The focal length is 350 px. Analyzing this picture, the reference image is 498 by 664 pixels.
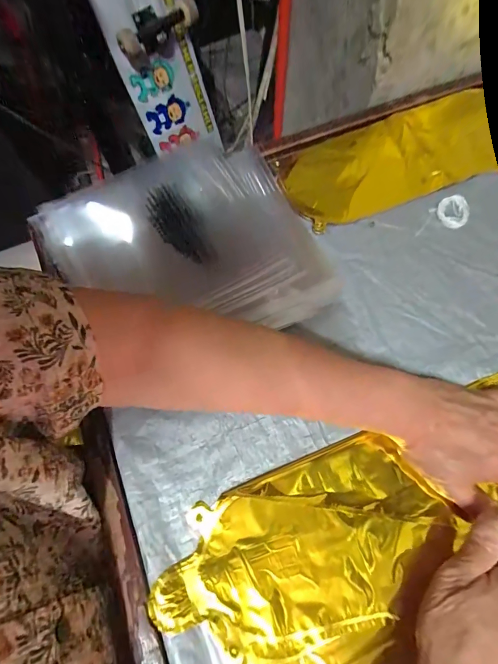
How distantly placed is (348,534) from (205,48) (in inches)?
66.38

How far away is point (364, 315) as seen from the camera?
1.225 ft

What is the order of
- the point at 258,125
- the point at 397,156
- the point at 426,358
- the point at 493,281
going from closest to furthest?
the point at 426,358 → the point at 493,281 → the point at 397,156 → the point at 258,125

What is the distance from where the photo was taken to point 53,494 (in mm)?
230

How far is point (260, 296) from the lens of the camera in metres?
0.359

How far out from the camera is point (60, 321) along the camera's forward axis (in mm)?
197

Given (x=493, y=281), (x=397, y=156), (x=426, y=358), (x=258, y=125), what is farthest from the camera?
(x=258, y=125)

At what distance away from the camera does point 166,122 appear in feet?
3.177

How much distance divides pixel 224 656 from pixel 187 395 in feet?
0.628

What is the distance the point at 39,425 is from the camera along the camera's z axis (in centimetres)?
23.5

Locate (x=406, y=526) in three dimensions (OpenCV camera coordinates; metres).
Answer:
(0.131, 0.163, 0.296)

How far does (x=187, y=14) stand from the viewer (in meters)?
0.875

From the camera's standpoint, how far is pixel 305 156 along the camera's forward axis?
1.500 feet

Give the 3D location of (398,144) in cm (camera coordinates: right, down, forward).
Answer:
(19.2, -24.1, 45.5)

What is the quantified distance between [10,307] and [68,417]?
7.7 cm

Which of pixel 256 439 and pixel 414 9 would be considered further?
pixel 414 9

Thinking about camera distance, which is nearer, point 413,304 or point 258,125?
point 413,304

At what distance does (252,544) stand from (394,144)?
0.483 meters

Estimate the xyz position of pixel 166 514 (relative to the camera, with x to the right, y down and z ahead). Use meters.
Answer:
(-0.069, 0.153, 0.296)

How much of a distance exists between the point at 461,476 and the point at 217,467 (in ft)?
0.656

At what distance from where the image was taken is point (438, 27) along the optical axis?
450 mm

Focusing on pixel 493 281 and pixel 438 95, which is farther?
pixel 438 95

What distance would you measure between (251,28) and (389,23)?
1117mm
